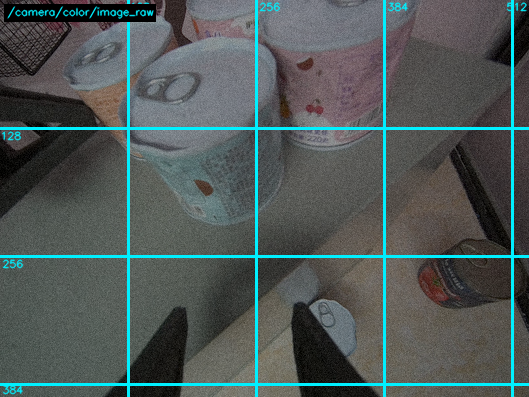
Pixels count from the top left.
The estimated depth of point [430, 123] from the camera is 0.147 meters.
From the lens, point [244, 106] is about 0.086 meters away.
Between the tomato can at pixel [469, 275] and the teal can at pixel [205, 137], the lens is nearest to the teal can.
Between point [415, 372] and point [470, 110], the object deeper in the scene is point [415, 372].
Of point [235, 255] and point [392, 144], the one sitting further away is point [392, 144].
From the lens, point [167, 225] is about 0.135 meters away.
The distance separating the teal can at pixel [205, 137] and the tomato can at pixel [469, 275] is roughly 0.398 meters.
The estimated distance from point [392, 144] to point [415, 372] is 0.386 meters.
